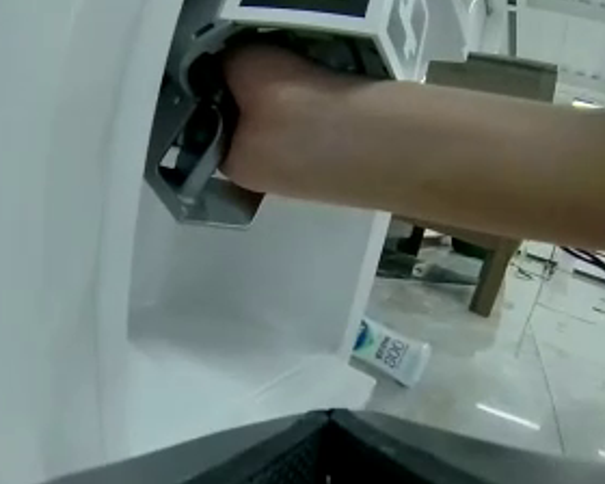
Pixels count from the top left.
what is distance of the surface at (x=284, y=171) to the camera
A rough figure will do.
Approx. 5 inches.

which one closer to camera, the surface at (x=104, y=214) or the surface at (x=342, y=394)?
The surface at (x=104, y=214).

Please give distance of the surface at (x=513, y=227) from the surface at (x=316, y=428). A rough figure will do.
Approx. 4 inches.

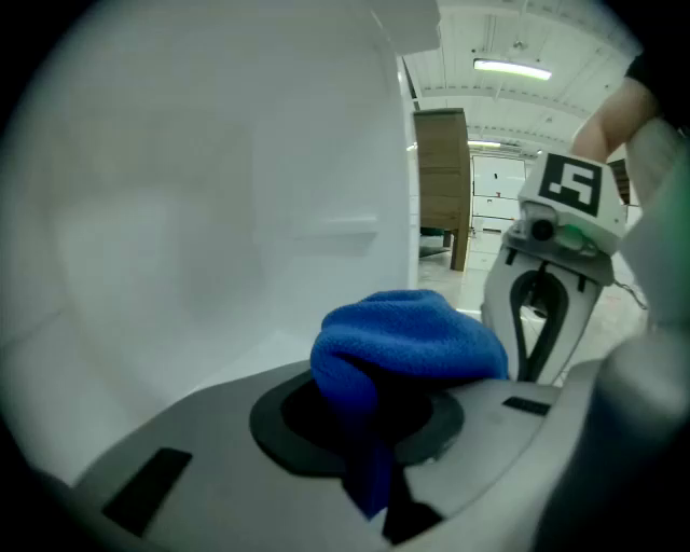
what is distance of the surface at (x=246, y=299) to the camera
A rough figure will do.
Approx. 6 inches.

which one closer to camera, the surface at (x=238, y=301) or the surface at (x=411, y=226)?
The surface at (x=411, y=226).

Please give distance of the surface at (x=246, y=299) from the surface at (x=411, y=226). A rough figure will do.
Approx. 7 inches.

